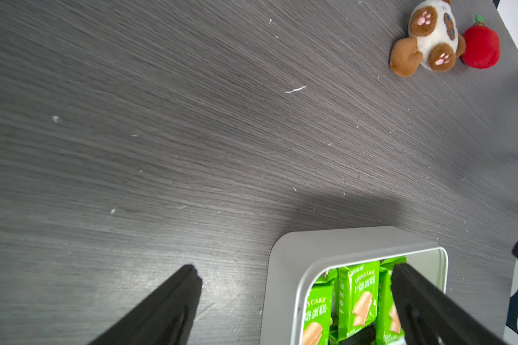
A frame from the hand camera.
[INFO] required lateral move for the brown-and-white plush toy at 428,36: right
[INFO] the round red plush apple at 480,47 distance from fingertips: 41.4 centimetres
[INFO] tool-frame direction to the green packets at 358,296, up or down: down
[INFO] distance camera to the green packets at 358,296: 18.7 centimetres
